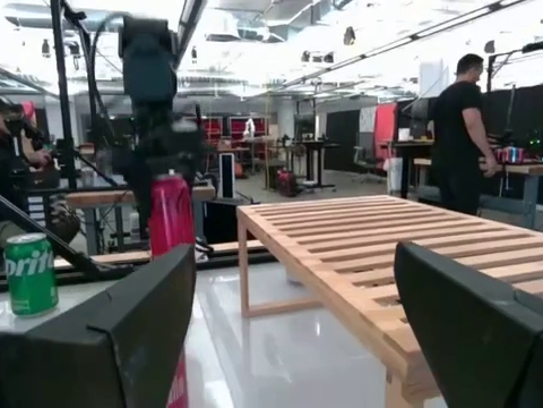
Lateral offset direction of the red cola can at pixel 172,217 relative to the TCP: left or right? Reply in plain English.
To center on the red cola can at pixel 172,217, the arm must translate left.
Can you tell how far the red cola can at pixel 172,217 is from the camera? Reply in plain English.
In camera coordinates, the red cola can at pixel 172,217 has a depth of 53.2 centimeters.
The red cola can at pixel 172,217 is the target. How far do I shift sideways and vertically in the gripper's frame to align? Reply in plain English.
In the tool frame, pointing the fingers straight at the red cola can at pixel 172,217 calls for a shift of 13.5 centimeters to the left and 14.9 centimeters down.
